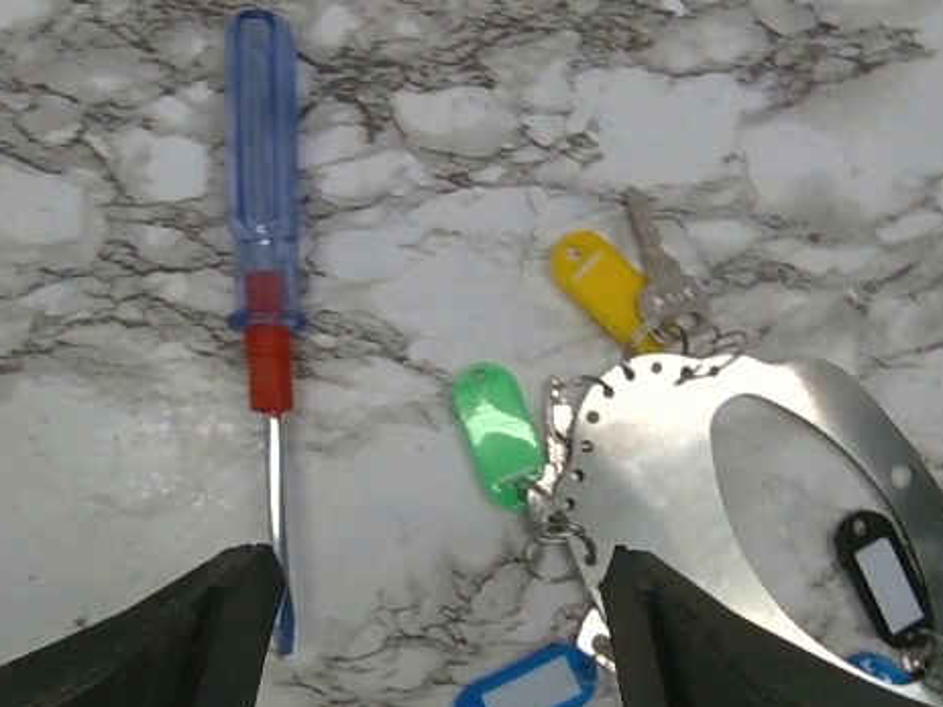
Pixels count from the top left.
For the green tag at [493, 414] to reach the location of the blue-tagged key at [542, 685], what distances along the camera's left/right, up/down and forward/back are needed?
1.6 cm to the right, 8.7 cm down, 0.2 cm forward
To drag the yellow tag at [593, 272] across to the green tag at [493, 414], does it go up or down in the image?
down
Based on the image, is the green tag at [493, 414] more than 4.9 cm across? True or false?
false
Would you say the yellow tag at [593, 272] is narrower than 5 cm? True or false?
true
